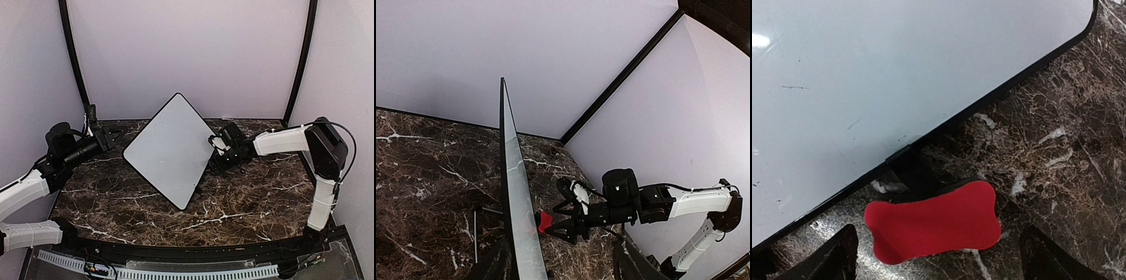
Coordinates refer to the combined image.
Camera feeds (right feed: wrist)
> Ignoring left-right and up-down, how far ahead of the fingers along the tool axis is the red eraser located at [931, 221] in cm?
1.2 centimeters
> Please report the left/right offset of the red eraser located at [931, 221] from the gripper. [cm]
0.4 centimeters left
